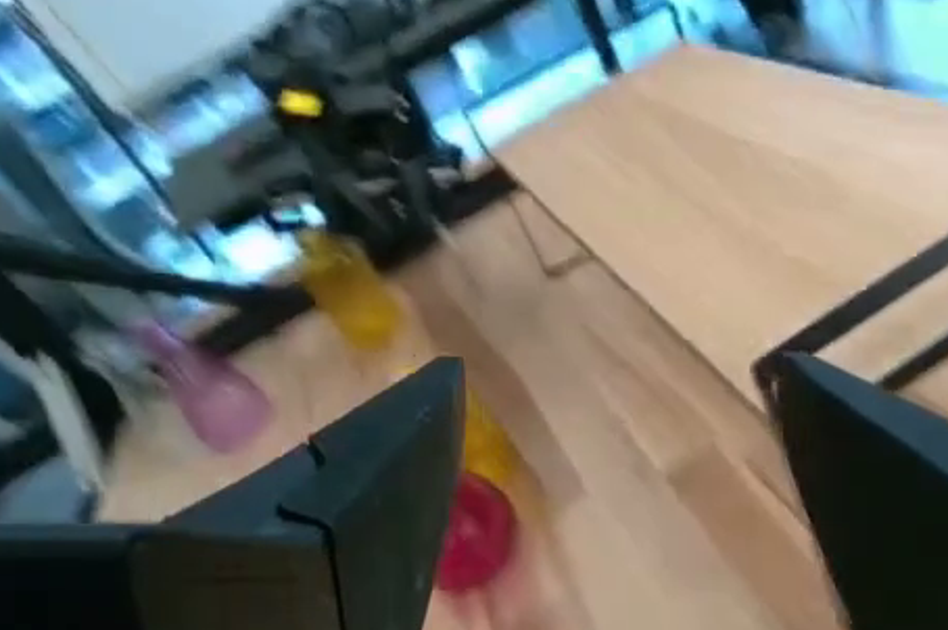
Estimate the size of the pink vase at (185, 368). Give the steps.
Physical span: about 14.1 cm
Endpoints: (142, 325), (254, 437)
Span in the image = sqrt((254 - 142)^2 + (437 - 325)^2) = 158 px
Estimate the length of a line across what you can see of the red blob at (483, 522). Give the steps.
Physical span: about 6.0 cm
Endpoints: (467, 589), (492, 485)
Span in the image = sqrt((492 - 467)^2 + (589 - 485)^2) = 107 px
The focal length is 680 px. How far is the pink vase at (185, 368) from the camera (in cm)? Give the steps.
Distance = focal length * physical span / span in the image = 680 * 14.1 / 158 = 60.7 cm
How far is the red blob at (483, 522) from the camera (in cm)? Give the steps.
Distance = focal length * physical span / span in the image = 680 * 6.0 / 107 = 38.1 cm
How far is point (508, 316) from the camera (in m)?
0.623
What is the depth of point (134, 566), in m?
0.035
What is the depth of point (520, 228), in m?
0.746
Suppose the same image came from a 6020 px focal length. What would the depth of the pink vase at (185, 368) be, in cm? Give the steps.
Distance = focal length * physical span / span in the image = 6020 * 14.1 / 158 = 537.2 cm
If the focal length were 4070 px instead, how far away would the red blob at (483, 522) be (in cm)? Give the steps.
Distance = focal length * physical span / span in the image = 4070 * 6.0 / 107 = 228.2 cm
